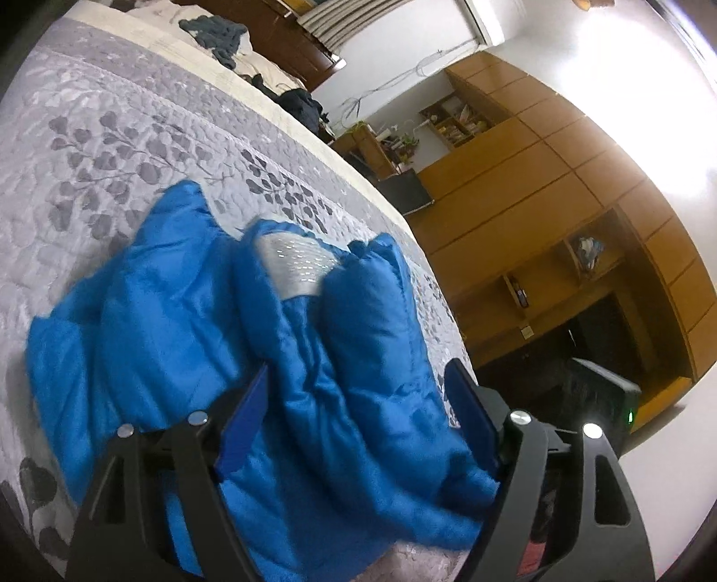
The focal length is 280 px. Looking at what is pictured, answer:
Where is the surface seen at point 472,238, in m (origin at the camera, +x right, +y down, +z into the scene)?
(0.787, -0.406, 1.776)

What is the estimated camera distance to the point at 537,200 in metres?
1.541

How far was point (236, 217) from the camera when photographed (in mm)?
248

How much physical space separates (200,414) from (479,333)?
6.904 ft

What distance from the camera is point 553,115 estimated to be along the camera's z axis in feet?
4.897

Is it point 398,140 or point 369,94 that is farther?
point 398,140

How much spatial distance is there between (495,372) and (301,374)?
289.8 centimetres

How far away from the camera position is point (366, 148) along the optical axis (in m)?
2.538

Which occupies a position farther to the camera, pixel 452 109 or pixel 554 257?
pixel 452 109

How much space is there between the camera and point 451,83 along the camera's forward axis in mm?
2437

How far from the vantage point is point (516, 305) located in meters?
1.757

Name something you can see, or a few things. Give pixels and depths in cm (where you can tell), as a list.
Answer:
- grey leaf-patterned quilt (112, 148)
- blue puffer jacket (179, 336)
- wooden wardrobe (560, 202): 143.7 cm

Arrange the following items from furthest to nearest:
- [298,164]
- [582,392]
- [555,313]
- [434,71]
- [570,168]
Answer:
[434,71], [555,313], [570,168], [298,164], [582,392]

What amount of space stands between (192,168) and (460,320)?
79.36 inches

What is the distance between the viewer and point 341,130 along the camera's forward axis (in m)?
2.820

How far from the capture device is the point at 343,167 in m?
0.687

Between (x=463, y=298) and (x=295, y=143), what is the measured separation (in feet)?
5.290

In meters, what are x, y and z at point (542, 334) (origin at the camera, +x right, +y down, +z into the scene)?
(1.483, 0.307, 1.876)
